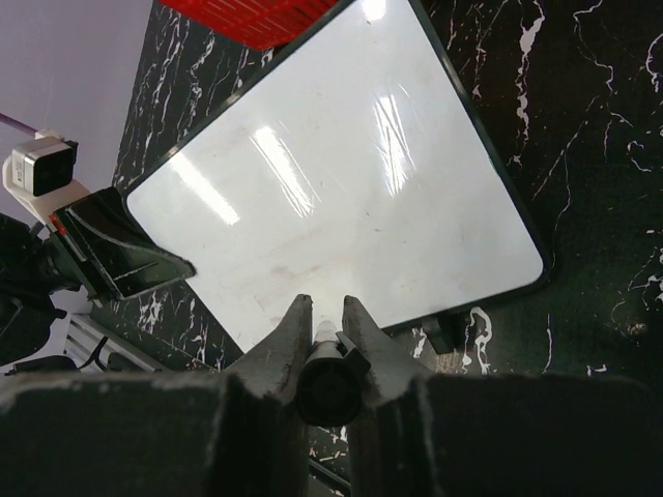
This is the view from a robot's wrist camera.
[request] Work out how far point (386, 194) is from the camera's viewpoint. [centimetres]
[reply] 26.4
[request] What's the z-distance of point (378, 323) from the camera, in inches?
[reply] 12.4
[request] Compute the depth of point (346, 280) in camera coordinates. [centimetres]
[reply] 30.7
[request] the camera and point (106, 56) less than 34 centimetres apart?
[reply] No.
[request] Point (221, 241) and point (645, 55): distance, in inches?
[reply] 13.0
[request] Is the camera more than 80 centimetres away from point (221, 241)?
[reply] No.
